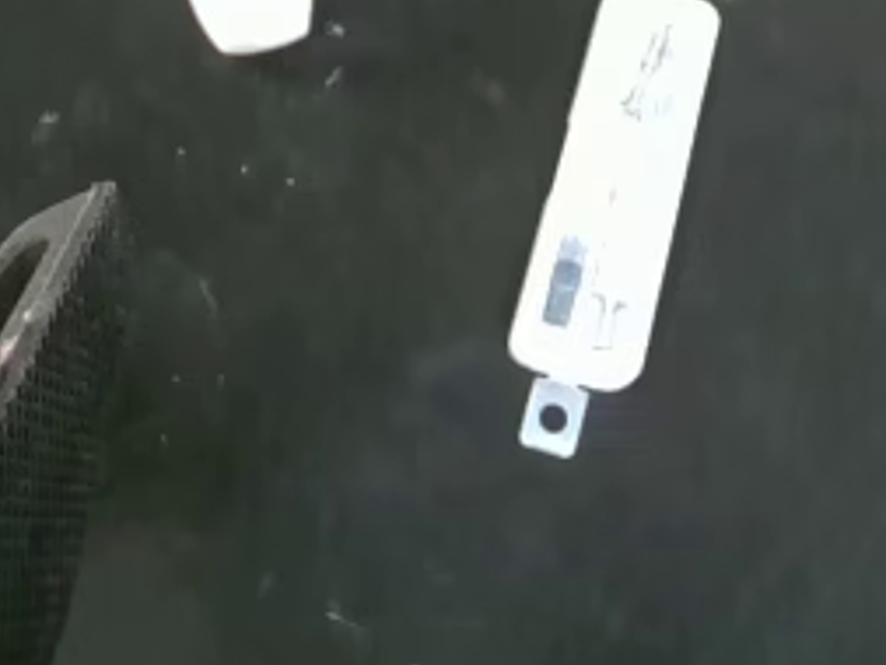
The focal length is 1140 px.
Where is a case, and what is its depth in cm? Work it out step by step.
Location: (625, 176)
Endpoints: (544, 205), (674, 234)
Span in the image = √((674 − 544)² + (234 − 205)²) = 133 px
Physical span ≈ 3.8 cm
Depth = focal length × physical span ÷ span in the image = 1140 × 3.8 ÷ 133 = 32.6 cm
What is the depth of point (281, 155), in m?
0.32
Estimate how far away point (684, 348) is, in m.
0.31
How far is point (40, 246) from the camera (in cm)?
10.7
